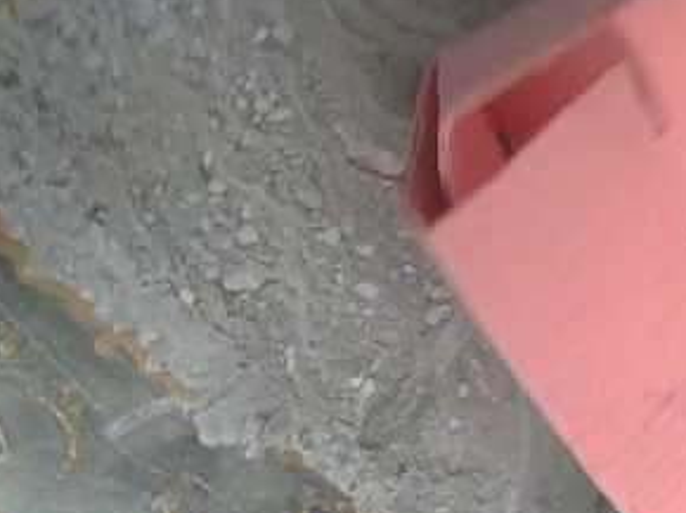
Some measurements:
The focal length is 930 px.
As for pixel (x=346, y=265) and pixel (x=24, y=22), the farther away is pixel (x=346, y=265).
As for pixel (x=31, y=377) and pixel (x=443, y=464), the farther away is pixel (x=443, y=464).
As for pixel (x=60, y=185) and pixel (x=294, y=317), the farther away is pixel (x=294, y=317).
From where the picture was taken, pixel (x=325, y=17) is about one hundred forty-seven millimetres away.
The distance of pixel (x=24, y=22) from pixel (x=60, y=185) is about twenty-three millimetres.
